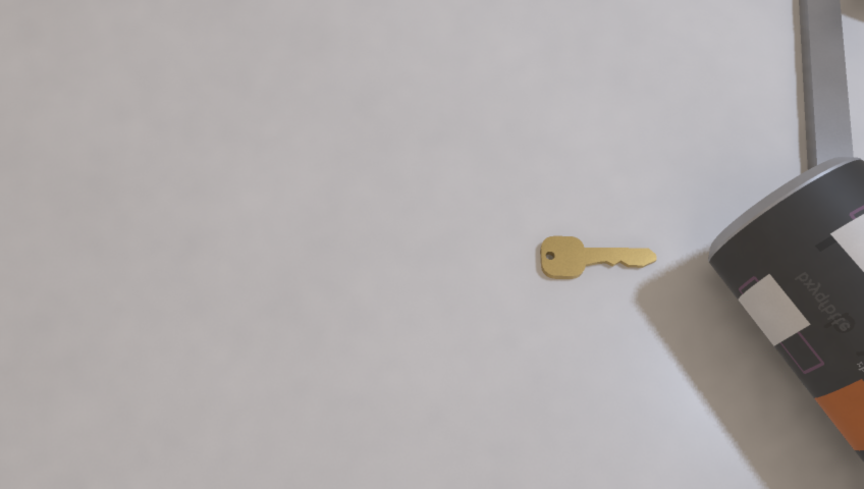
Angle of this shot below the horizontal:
66°
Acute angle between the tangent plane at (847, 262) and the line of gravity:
62°
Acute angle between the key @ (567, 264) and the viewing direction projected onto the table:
87°
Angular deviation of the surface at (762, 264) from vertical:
24°
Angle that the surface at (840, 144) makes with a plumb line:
90°
